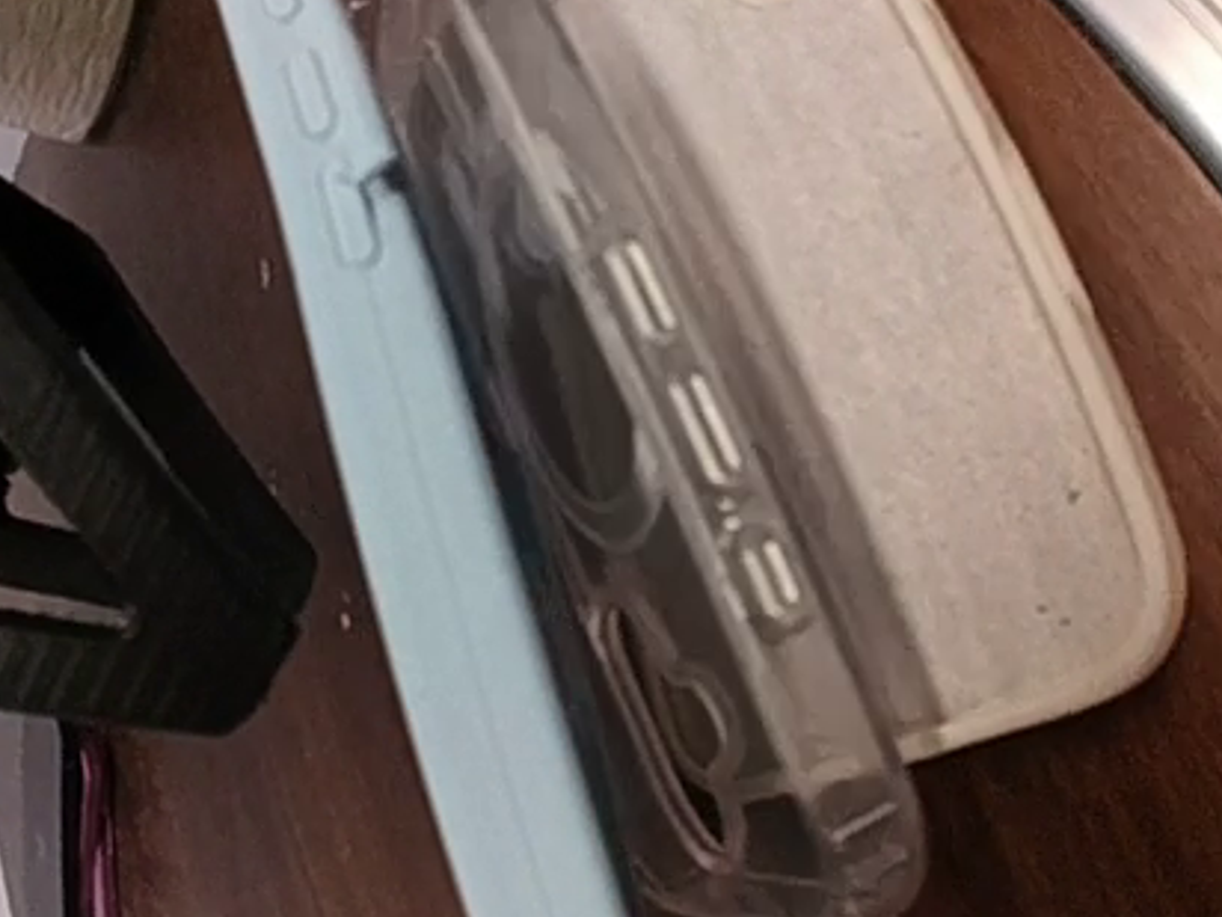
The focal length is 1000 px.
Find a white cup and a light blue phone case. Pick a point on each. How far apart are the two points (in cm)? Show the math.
White cup: pixel (37, 7), depth ~ 34.5 cm
Light blue phone case: pixel (526, 844), depth ~ 7.3 cm
Gap across the image ~ 34.3 cm
Depth gap = 34.5 - 7.3 = 27.2 cm
Straight-line distance = sqrt(gap across the image**2 + depth gap**2) = sqrt(34.3**2 + 27.2**2) = 43.8 cm
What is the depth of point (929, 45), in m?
0.12
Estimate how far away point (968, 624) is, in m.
0.11
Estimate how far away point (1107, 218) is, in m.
0.10
